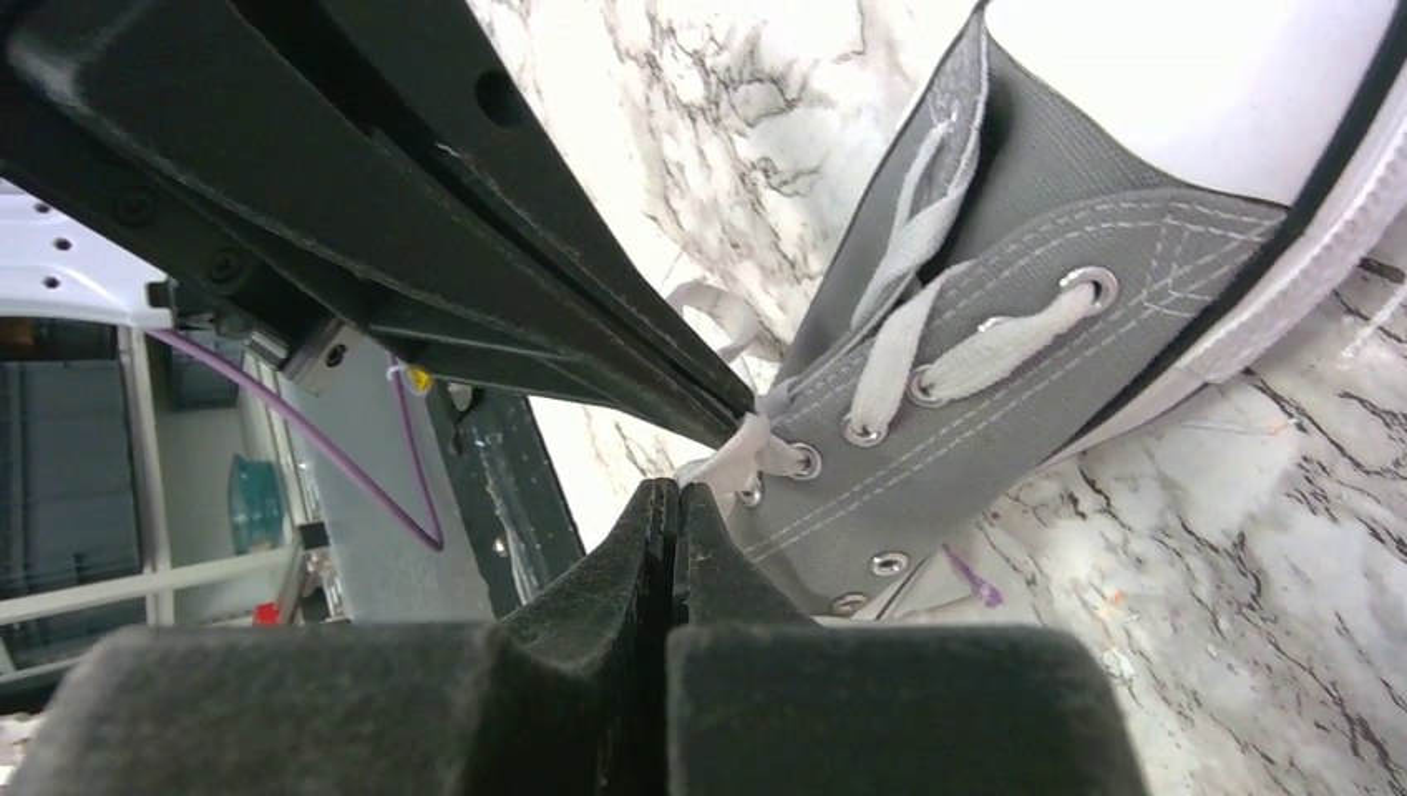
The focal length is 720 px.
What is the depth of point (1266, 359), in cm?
14.2
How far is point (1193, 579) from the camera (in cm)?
15.5
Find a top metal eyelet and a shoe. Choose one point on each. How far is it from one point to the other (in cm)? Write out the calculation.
Top metal eyelet: at (1092, 274), depth ≈ 12.3 cm
Shoe: at (1135, 191), depth ≈ 11.7 cm
Gap across the image ≈ 1.3 cm
Depth gap = 12.3 − 11.7 = 0.6 cm
Straight-line distance = √(gap across the image² + depth gap²) = √(1.3² + 0.6²) = 1.4 cm
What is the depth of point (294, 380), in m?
0.16
